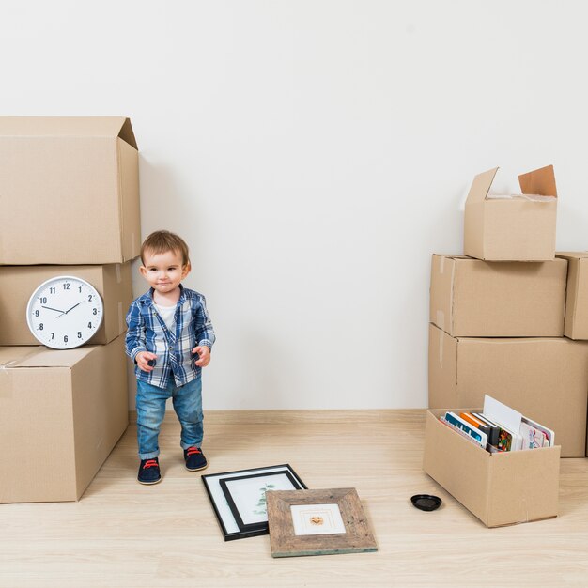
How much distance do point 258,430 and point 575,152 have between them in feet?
4.82

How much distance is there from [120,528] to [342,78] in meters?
1.51

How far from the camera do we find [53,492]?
1.43 metres

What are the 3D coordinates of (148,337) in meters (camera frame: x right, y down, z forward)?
(-0.41, 0.12, 1.60)

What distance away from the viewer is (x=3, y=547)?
1250 mm

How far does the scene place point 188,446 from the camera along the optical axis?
67.0 inches

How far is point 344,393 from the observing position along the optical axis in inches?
80.3

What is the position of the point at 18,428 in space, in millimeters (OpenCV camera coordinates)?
(-688, 336, 1403)

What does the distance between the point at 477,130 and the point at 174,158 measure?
104 centimetres

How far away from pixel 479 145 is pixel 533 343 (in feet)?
2.31

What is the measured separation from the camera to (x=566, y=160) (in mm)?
1962

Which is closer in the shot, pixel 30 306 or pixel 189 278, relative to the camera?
pixel 30 306

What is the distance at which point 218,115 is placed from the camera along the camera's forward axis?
6.18ft

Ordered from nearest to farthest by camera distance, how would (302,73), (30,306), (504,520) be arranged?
(504,520) → (30,306) → (302,73)

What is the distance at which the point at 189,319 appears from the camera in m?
1.62

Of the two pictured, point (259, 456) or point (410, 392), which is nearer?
point (259, 456)

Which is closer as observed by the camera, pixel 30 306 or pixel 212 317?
pixel 30 306

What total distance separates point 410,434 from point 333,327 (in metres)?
0.45

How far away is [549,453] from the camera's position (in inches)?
52.3

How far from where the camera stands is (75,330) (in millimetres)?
1594

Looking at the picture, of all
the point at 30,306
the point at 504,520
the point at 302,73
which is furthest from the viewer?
the point at 302,73

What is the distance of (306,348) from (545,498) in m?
0.91

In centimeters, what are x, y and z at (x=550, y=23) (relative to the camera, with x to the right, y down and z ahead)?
(87, -92, 190)
